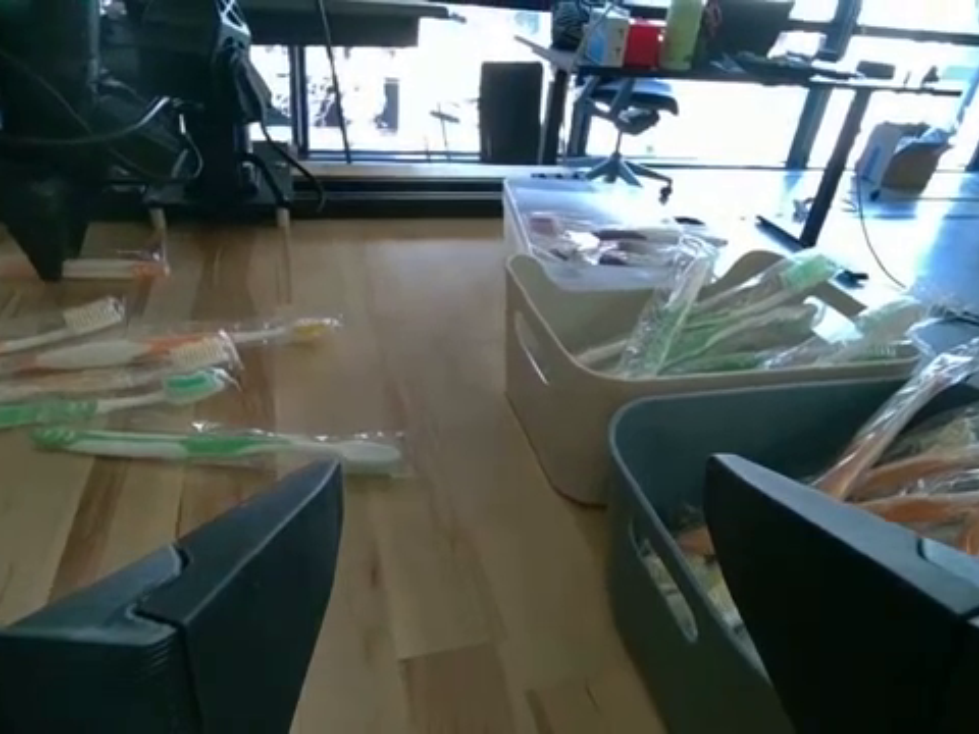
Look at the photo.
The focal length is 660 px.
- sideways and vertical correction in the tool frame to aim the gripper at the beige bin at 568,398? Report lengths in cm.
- The alignment correction needed for the beige bin at 568,398 in the end effector's frame is 3.2 centimetres right and 6.3 centimetres down.
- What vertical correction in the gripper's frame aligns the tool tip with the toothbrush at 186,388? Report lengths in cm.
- The up/down offset of the toothbrush at 186,388 from the tool axis, in the gripper's frame, is 8.7 centimetres down.
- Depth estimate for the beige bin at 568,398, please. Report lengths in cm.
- The picture puts the beige bin at 568,398 at a depth of 30.1 centimetres.
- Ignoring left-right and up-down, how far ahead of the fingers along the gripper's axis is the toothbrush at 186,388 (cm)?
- Projected onto the approach axis, the distance from the fingertips to the toothbrush at 186,388 comes to 25.1 centimetres.
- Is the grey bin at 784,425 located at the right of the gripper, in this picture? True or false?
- True.
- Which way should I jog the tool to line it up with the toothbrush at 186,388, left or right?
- The toothbrush at 186,388 is positioned to the gripper's left.
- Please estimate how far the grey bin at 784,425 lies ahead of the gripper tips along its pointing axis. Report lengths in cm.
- Looking down the gripper's axis, the fingertips are behind the grey bin at 784,425 by 17.3 centimetres.
